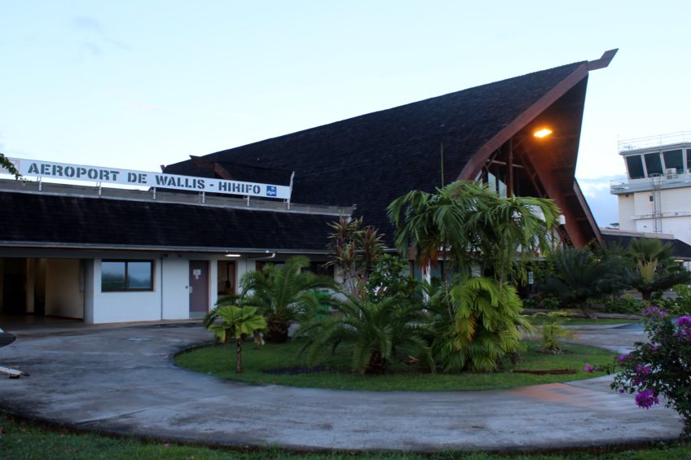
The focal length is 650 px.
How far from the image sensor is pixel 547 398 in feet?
30.6

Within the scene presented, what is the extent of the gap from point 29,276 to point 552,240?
930 inches

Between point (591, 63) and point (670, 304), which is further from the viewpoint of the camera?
point (591, 63)

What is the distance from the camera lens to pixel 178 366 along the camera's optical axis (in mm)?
12802

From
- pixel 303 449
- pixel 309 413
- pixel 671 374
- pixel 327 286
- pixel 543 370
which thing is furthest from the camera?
pixel 327 286

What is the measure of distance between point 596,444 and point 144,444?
481 cm

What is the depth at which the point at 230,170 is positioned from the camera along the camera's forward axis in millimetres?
31789

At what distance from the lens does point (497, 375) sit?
11.3m

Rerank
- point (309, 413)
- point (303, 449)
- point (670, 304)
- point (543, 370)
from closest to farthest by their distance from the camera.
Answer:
point (303, 449) → point (309, 413) → point (543, 370) → point (670, 304)

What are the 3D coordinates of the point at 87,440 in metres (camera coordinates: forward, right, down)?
(7.25, -2.85, 2.33)

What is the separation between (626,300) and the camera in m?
27.9

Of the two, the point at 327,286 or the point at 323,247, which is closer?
the point at 327,286

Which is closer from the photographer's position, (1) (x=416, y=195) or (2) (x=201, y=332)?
(1) (x=416, y=195)

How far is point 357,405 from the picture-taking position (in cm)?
899

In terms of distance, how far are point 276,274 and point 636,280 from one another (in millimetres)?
16909

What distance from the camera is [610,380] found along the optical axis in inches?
419

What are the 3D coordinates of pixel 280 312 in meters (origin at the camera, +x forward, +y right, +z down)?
(16.27, -1.62, 2.05)

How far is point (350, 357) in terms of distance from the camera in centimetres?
1314

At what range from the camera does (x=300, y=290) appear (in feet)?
54.1

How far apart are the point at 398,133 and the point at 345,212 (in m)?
6.19

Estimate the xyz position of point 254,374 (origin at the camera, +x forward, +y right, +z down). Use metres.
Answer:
(11.68, -1.62, 2.58)

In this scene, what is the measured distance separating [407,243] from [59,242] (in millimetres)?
12172

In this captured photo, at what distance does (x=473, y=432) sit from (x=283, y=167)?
2972cm
